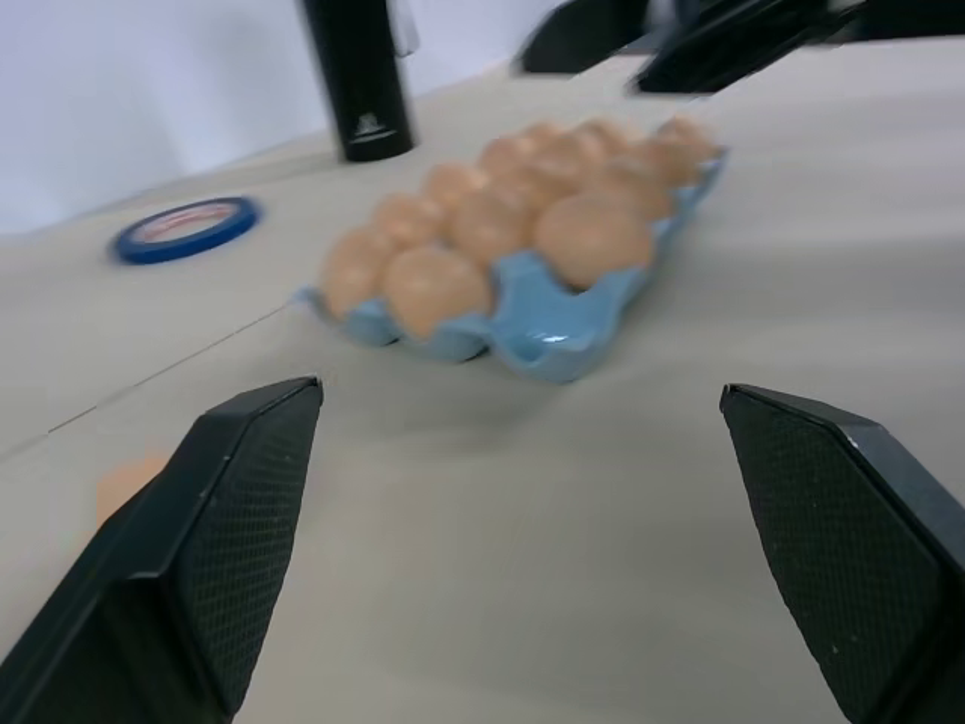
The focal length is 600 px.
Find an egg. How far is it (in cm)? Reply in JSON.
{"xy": [433, 285], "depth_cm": 23.0}
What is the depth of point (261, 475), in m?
0.075
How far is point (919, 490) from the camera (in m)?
0.064
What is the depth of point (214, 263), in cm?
41.4
